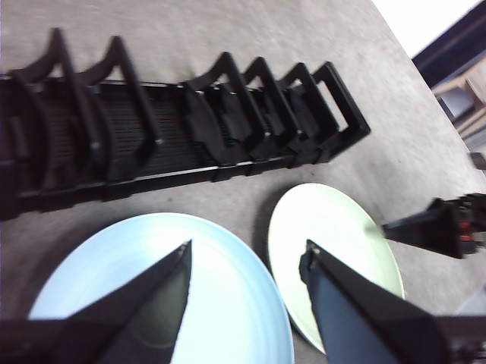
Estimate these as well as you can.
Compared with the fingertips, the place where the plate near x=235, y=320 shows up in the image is lower.
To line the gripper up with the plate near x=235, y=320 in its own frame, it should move 0.5 inches to the left and 5.9 inches down.
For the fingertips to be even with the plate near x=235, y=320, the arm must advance 5.4 inches.
